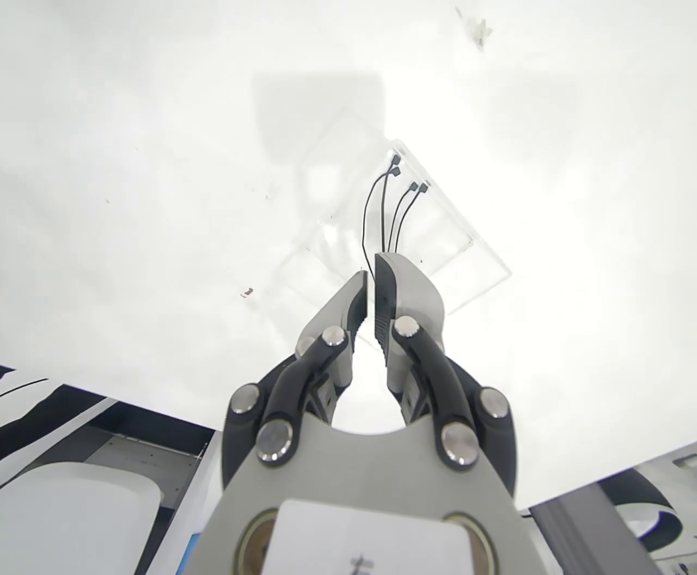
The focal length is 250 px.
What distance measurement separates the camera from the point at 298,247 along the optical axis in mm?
168

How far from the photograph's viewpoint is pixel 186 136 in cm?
13.5

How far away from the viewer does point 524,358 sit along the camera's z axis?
221 mm

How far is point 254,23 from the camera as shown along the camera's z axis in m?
0.11

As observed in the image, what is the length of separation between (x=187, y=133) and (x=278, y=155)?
0.05m

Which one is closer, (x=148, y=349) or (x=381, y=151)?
(x=381, y=151)

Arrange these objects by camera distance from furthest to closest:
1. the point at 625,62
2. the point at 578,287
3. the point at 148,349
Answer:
1. the point at 148,349
2. the point at 578,287
3. the point at 625,62

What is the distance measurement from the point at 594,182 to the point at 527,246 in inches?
1.97

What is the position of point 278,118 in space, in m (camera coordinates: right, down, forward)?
(-0.049, -0.082, 0.131)

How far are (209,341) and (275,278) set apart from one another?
0.304ft

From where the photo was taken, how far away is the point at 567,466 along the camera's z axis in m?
0.31

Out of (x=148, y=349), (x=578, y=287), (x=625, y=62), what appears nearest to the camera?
(x=625, y=62)

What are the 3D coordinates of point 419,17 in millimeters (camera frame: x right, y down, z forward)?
(23, -116, 112)

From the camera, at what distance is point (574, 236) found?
0.17 metres

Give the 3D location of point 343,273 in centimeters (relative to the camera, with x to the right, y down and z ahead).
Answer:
(-1.9, 0.3, 17.8)

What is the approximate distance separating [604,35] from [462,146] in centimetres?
7.6

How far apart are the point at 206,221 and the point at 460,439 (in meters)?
0.18

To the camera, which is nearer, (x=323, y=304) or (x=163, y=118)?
(x=163, y=118)

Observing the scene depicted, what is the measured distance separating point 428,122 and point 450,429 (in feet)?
0.46

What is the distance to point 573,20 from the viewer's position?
112 millimetres

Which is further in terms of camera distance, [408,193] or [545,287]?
[545,287]

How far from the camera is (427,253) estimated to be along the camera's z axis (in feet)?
0.56

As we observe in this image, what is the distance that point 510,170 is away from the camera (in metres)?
0.14
